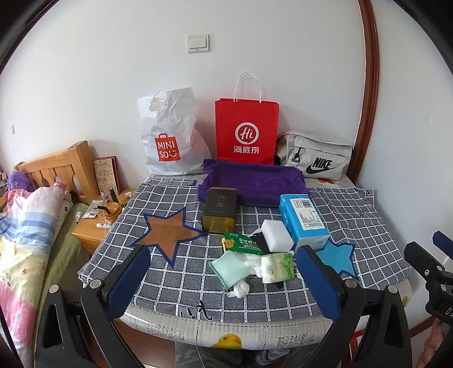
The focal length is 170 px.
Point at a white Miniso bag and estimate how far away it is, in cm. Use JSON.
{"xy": [170, 136], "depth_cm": 52.3}
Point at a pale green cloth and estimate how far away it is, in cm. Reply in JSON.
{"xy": [228, 269], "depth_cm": 31.5}
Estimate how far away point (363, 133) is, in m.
0.617
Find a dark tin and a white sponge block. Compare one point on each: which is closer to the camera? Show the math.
Dark tin: pixel (220, 209), depth ≈ 41.1 cm
White sponge block: pixel (276, 235), depth ≈ 35.5 cm
Depths: 35.5 < 41.1
Closer to the camera: white sponge block
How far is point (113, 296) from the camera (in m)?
0.060
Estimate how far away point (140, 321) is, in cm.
24.1
